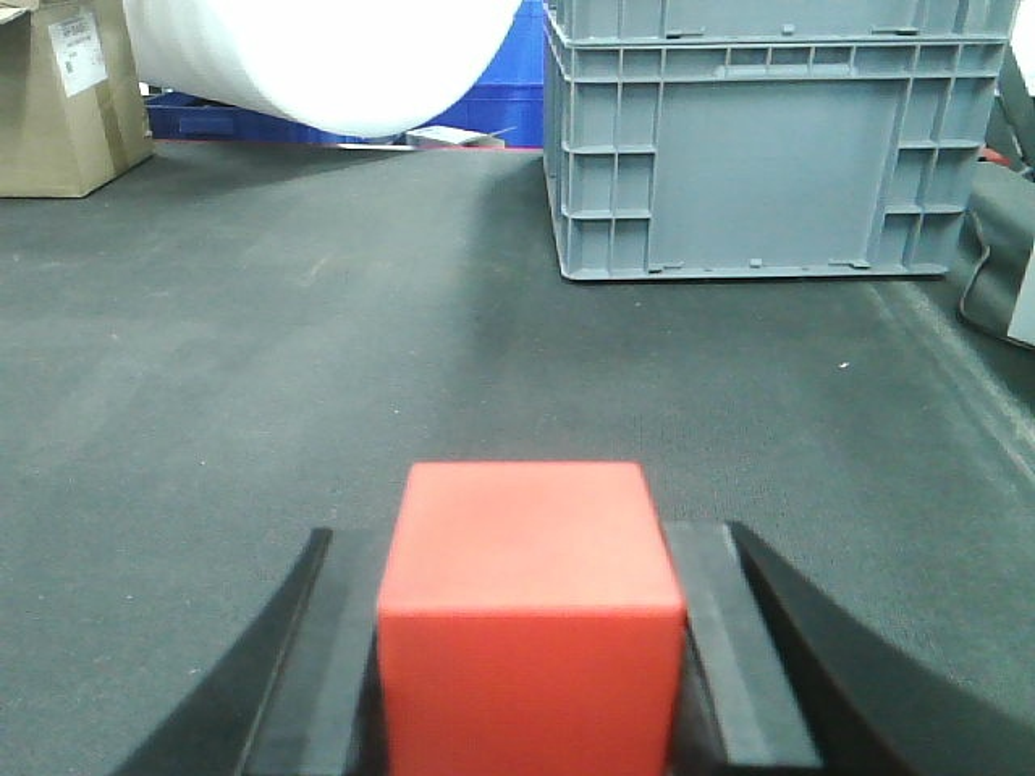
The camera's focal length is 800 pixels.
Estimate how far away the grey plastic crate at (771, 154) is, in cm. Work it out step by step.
Actual size ≈ 22.4 cm
Edge pixels: (767, 275), (776, 45)
Apparent size = √((776 − 767)² + (275 − 45)²) = 230 px
Depth = focal length × actual size / apparent size = 800 × 22.4 / 230 = 77.9 cm
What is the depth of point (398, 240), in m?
0.978
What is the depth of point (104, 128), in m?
1.208
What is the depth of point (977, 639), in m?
0.421
